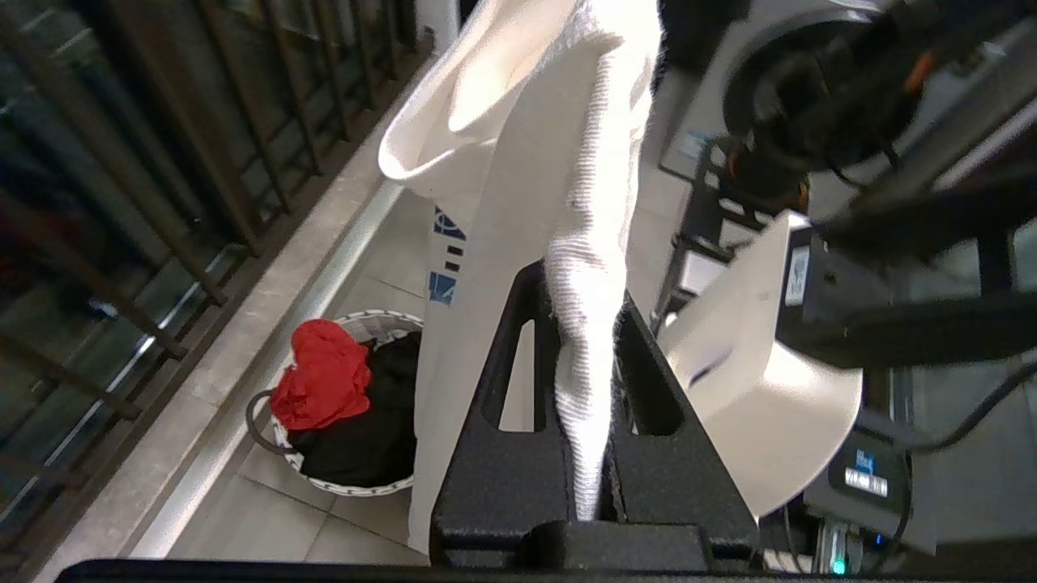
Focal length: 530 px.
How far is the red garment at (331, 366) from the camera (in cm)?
92.6
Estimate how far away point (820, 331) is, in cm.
31.4
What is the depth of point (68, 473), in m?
0.838
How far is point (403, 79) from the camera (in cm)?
137.0
